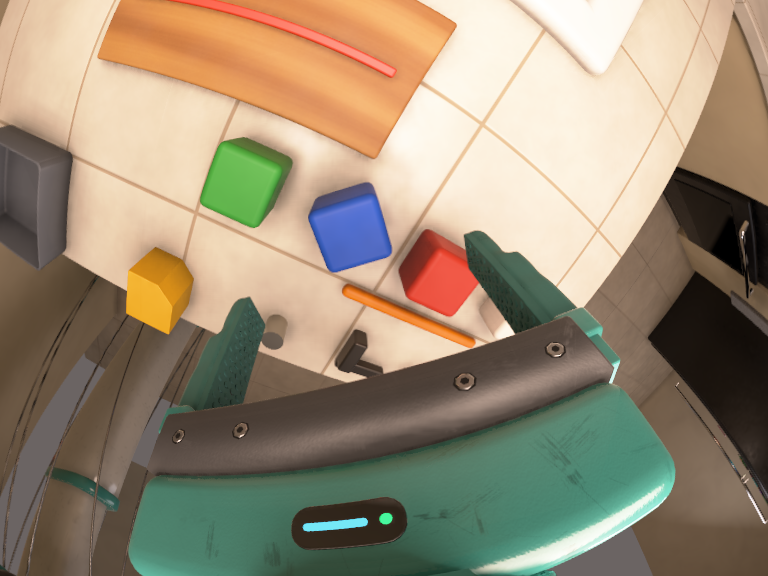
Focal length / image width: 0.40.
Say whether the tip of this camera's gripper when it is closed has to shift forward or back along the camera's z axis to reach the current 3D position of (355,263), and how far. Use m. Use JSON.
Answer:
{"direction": "forward", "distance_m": 0.068}

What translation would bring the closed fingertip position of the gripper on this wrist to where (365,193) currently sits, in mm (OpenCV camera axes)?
(0, -60, 49)

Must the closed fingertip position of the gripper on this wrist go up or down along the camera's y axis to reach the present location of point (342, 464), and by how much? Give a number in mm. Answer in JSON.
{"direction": "down", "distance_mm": 36}

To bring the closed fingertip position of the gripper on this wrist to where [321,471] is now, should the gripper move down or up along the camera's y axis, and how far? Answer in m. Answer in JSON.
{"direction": "down", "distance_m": 0.036}

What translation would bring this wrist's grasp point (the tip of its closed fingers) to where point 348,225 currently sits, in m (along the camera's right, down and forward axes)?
(-0.011, -0.039, 0.053)

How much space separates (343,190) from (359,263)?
5.9 cm

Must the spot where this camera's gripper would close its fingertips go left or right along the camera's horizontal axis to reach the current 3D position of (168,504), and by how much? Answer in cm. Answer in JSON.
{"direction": "left", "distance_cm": 3.3}

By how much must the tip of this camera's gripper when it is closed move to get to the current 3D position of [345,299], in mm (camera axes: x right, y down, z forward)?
(-24, 14, 141)

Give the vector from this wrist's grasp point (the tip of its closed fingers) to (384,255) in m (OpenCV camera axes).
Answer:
(0.013, -0.020, 0.067)

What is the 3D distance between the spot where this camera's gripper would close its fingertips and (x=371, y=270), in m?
0.13

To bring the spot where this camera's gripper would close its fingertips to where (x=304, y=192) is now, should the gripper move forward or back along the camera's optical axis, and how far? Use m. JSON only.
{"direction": "forward", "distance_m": 0.085}

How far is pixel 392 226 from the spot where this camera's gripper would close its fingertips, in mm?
121

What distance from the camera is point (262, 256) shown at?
0.26 m

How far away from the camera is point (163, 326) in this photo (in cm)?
22.9

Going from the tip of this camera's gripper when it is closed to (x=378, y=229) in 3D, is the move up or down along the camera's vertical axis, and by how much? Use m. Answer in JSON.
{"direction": "up", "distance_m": 0.037}

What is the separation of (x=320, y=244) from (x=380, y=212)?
47mm

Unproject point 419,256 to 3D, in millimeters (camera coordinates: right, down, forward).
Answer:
(28, -25, 245)

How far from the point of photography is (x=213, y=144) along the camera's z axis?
20.6 centimetres

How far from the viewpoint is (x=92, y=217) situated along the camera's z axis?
8.36 inches

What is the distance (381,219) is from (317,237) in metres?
0.04
